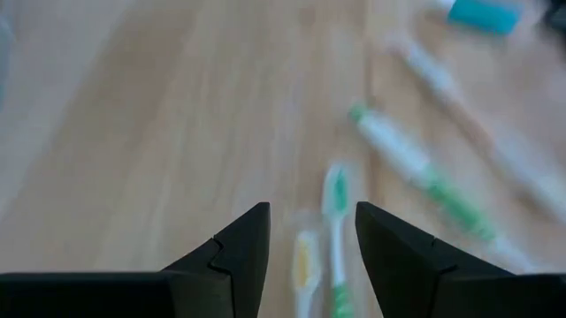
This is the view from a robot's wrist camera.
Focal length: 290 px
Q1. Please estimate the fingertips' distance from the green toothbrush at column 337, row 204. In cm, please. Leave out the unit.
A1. 7.0

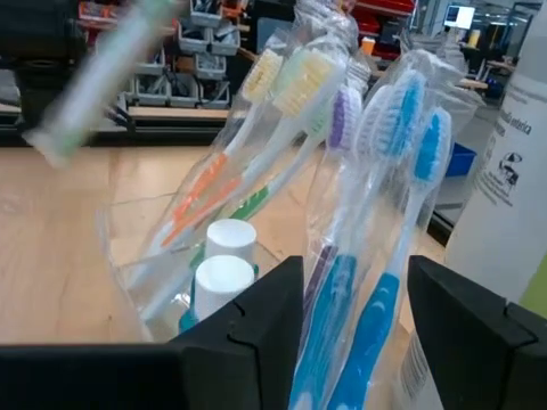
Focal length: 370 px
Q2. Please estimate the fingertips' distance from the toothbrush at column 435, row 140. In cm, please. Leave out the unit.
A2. 5.5

